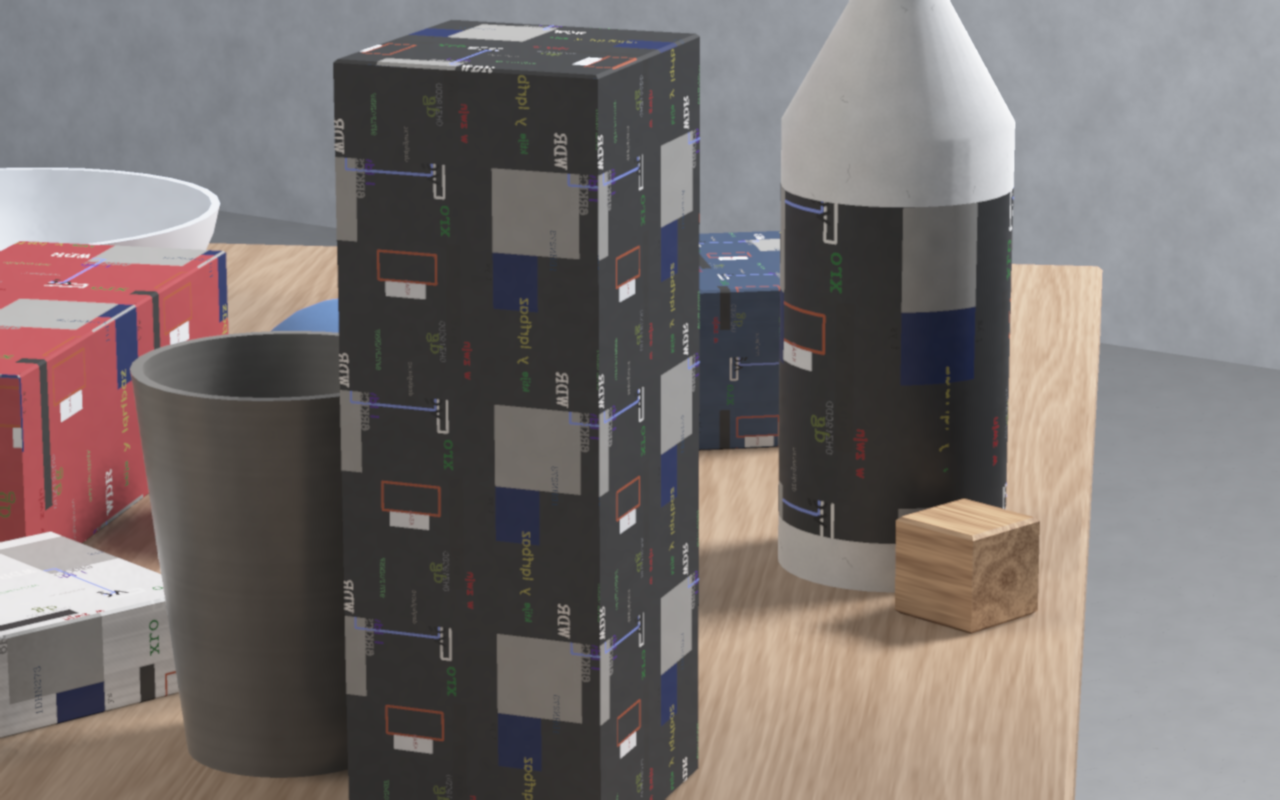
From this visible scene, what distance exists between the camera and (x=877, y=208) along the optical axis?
1.100m

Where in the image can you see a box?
[84,372]

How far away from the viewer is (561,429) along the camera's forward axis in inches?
35.10

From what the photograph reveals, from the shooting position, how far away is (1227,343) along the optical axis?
4278mm

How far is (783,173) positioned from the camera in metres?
1.126

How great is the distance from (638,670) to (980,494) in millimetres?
231

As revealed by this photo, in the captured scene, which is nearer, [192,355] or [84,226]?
[192,355]

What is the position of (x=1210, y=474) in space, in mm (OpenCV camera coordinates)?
(577, 75, 3817)

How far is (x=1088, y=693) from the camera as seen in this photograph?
3151mm

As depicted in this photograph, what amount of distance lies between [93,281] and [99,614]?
0.253m

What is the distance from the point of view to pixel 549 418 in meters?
0.892

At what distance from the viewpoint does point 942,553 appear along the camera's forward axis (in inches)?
42.89

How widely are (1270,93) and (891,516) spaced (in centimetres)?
314.7

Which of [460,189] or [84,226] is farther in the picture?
[84,226]

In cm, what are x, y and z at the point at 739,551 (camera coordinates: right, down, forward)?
(3.1, 4.7, 117.0)

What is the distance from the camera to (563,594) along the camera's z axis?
0.901 metres

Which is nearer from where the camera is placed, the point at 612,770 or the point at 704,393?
the point at 612,770

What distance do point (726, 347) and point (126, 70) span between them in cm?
399.5

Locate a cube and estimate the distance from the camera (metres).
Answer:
(967, 565), 1.083 metres
